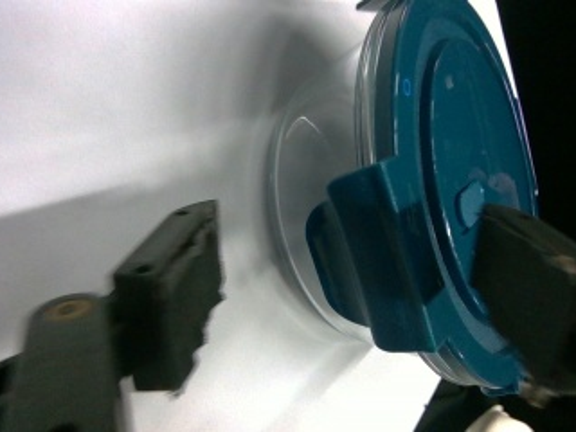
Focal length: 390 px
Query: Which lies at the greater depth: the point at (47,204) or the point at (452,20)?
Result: point at (452,20)
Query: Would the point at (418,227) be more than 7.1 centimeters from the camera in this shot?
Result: Yep
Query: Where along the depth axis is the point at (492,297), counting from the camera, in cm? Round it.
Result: 9
